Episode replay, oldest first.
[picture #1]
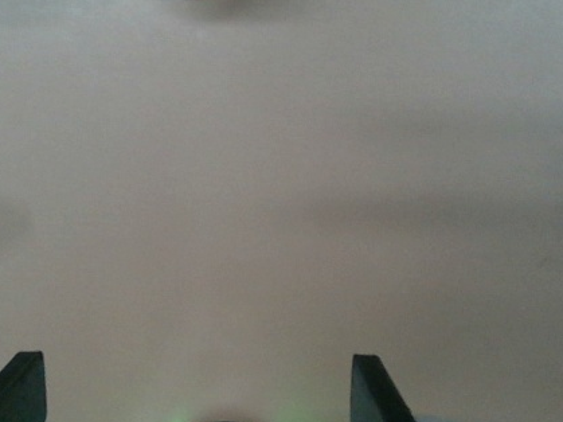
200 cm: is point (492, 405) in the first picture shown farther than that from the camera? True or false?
false
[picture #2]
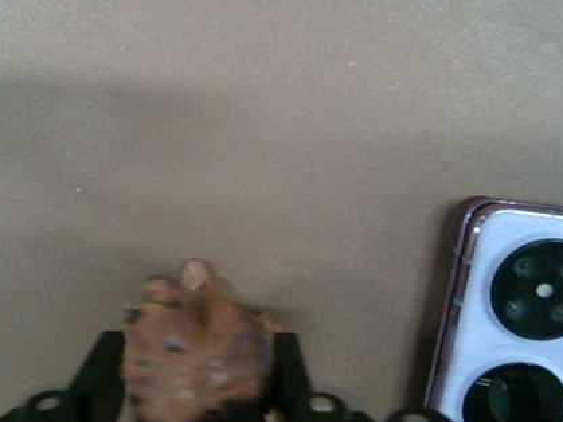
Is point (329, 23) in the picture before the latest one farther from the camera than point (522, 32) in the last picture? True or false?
true
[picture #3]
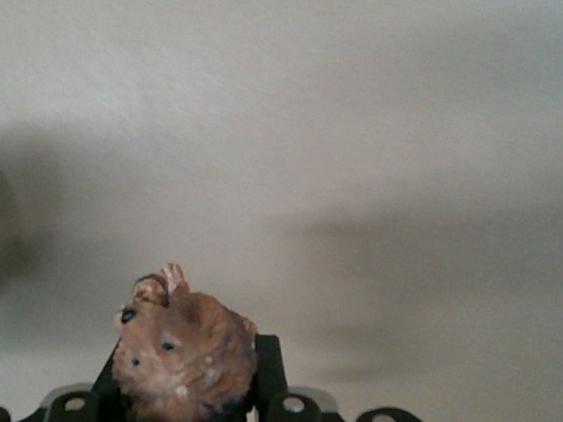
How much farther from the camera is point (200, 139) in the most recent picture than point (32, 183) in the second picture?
8.0 cm
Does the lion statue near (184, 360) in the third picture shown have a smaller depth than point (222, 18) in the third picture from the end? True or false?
true
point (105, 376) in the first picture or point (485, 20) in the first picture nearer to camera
point (485, 20) in the first picture
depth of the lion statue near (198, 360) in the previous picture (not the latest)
12.5 cm
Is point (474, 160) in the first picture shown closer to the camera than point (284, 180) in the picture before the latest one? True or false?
false
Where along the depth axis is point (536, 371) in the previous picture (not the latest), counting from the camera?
16.6 cm
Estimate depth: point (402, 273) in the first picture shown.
67.6 cm
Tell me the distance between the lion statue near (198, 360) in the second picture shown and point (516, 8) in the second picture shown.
13.2 cm
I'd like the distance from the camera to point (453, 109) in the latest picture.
22.9 cm
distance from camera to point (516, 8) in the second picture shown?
15.4 cm
